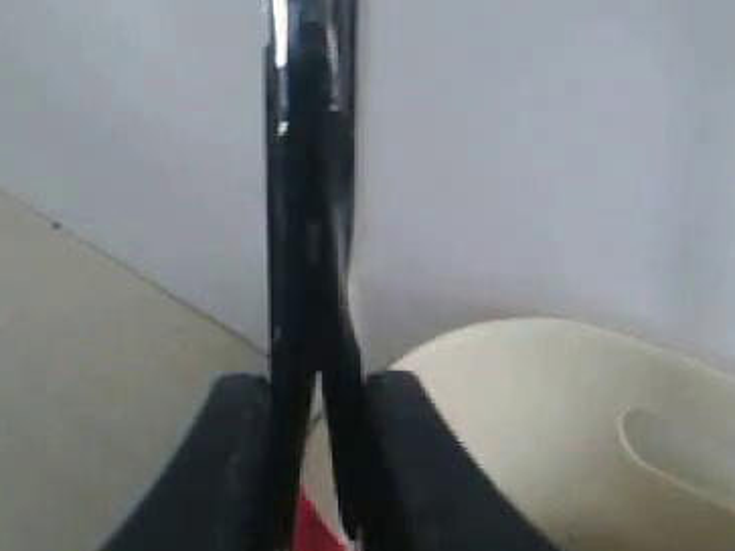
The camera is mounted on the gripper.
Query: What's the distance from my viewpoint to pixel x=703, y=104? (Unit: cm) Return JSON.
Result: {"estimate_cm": 26.9}
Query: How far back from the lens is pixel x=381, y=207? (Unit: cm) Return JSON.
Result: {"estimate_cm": 41.4}
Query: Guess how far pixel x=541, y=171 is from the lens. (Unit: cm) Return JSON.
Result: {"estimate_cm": 33.1}
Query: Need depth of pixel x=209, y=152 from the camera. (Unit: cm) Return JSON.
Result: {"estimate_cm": 50.2}
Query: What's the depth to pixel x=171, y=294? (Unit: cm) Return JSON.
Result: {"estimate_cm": 64.7}
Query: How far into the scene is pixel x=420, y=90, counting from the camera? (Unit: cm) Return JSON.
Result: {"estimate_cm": 35.0}
